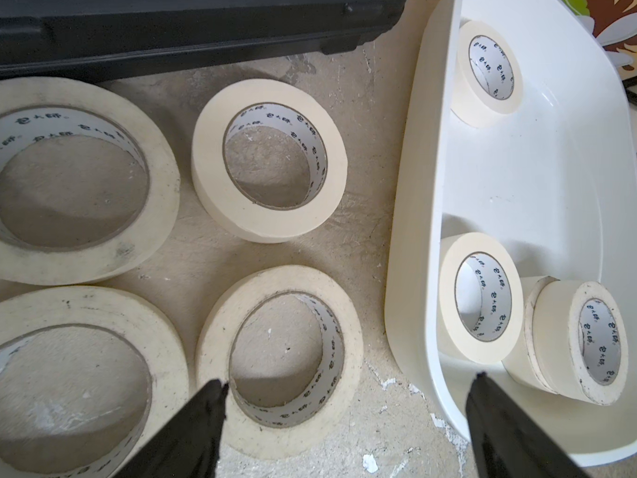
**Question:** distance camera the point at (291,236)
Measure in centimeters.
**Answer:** Maybe 23.6 centimeters.

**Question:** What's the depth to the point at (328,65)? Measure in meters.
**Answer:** The depth is 0.311 meters.

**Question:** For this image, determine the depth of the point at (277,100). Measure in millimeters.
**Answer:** The point at (277,100) sits about 244 millimeters away.

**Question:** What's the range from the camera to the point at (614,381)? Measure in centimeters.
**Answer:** Its depth is about 29.7 centimeters.

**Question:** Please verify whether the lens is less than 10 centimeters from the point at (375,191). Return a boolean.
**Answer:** False

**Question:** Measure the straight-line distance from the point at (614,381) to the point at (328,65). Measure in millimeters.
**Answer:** Approximately 421 millimeters.

